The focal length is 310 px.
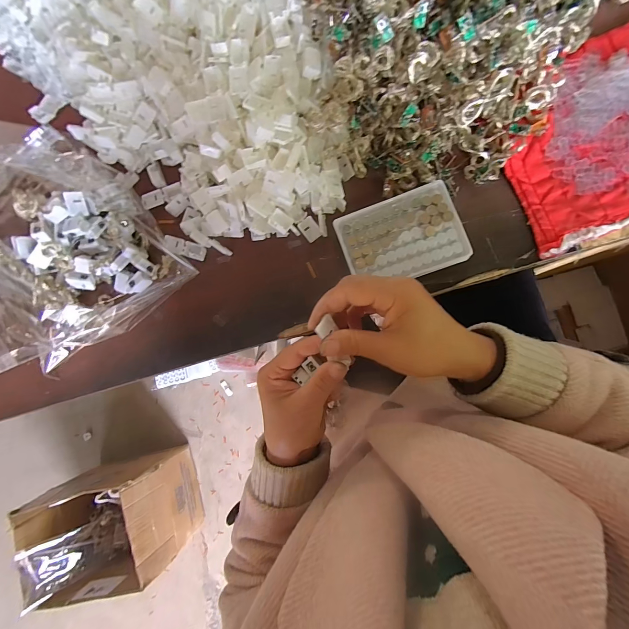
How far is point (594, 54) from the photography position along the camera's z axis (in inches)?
13.71

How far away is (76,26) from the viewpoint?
0.372 metres

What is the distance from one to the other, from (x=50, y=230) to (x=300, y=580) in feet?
1.454

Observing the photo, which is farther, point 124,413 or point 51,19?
point 124,413

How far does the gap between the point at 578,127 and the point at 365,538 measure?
0.465 m

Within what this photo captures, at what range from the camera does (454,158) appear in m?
0.363

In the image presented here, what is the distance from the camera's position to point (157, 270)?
38.1 cm

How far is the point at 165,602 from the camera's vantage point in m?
1.104

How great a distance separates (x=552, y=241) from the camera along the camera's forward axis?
34.2cm

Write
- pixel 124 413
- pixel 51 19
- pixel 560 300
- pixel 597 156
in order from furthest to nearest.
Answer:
pixel 124 413 > pixel 560 300 > pixel 51 19 > pixel 597 156

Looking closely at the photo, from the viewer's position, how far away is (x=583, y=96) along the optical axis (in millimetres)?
345

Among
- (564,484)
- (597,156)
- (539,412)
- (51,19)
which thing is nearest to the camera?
(564,484)

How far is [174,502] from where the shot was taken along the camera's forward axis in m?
0.948

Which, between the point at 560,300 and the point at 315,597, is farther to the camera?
the point at 560,300

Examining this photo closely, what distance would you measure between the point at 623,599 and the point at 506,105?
1.347 ft

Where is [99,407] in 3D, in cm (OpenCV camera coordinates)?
(-80.5, 34.7, 116.2)

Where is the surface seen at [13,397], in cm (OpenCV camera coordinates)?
(-46.8, 12.9, 48.4)

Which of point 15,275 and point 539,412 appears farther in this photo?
point 15,275

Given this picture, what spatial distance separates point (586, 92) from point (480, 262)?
0.716 ft

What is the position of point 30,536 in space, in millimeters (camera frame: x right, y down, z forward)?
(-827, 648, 905)

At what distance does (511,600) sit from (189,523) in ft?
3.707

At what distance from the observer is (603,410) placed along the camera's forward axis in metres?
0.243

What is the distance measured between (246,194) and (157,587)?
4.649 ft
